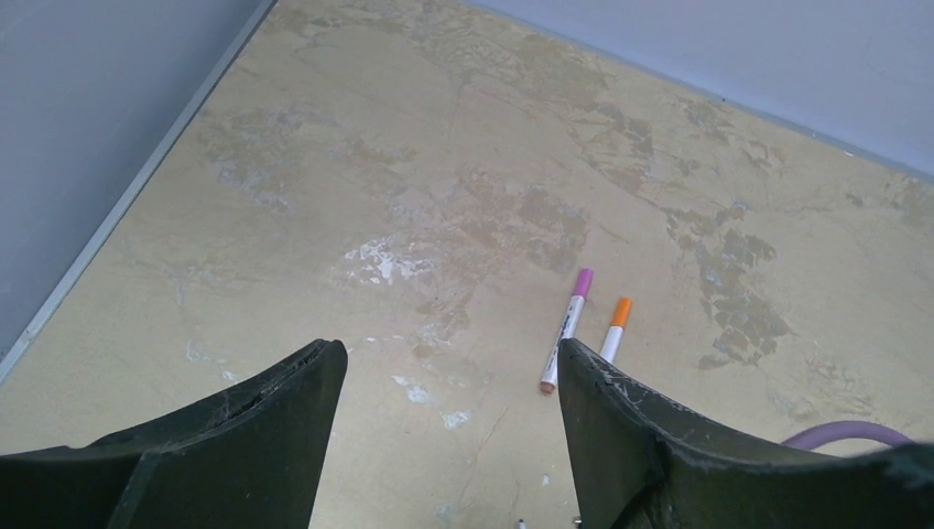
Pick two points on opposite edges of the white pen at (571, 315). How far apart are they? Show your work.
Physical span ≈ 12.4 cm
Endpoints: (545, 393), (587, 269)
Span in the image = √((587 - 545)² + (393 - 269)²) = 131 px
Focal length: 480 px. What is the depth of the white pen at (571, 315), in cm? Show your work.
Distance = focal length × physical span / span in the image = 480 × 12.4 / 131 = 45.4 cm
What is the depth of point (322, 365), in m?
0.123
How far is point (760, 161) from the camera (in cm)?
55.0
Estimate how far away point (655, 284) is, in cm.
46.5
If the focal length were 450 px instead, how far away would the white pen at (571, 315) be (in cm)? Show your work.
Distance = focal length × physical span / span in the image = 450 × 12.4 / 131 = 42.6 cm
